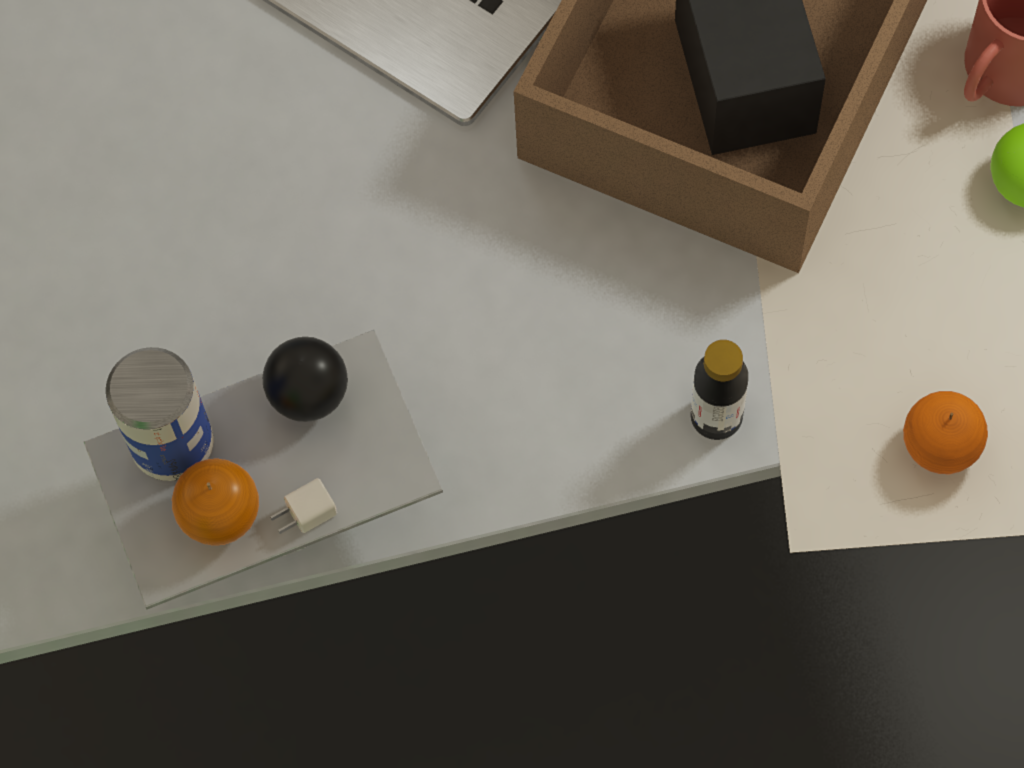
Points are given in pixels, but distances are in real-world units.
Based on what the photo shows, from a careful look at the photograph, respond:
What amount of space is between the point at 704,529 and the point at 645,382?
72.8 centimetres

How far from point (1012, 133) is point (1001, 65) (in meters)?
0.062

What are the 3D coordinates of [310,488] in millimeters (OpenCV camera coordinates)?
(-156, 81, 2055)

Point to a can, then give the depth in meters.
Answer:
[159, 412], 1.977 meters

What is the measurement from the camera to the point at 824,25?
2.305 metres

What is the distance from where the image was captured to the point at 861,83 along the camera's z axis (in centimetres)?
215.1

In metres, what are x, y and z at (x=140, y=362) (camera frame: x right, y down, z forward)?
(-0.278, -0.016, 1.992)

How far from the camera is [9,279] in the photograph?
7.350 ft

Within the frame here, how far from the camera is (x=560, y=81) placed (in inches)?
88.64

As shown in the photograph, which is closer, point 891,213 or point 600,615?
point 891,213

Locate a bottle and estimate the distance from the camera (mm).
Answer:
[719,391], 2080 mm

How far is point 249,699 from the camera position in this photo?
283.6 cm

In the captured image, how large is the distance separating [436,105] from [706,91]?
0.236 m

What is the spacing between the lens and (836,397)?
2.179m

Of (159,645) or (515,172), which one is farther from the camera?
(159,645)

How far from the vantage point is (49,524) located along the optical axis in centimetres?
215.7

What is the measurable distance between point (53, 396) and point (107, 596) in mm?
182

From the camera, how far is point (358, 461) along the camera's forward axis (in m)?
2.088

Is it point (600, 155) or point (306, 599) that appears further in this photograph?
point (306, 599)
